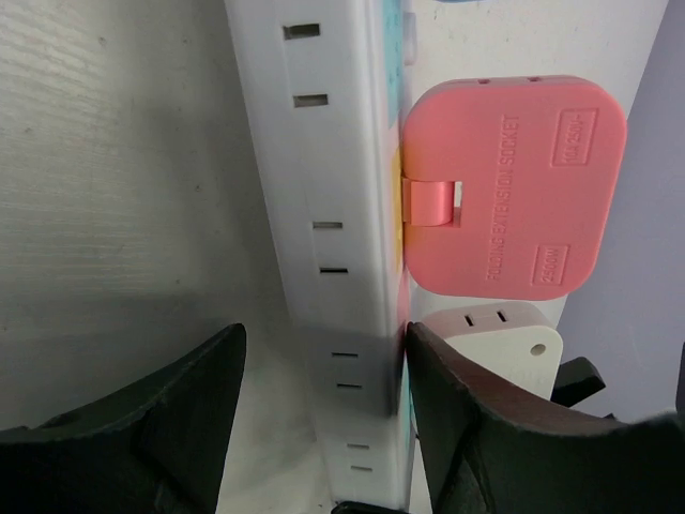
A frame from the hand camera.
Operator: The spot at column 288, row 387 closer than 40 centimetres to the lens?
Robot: yes
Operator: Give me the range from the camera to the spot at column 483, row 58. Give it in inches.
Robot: 9.2 inches
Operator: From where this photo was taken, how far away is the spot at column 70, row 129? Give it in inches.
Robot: 3.9 inches
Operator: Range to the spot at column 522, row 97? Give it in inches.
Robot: 3.9 inches
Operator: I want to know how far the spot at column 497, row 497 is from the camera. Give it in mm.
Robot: 60 millimetres
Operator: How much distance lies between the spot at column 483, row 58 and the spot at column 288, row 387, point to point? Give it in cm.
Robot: 20.4 centimetres
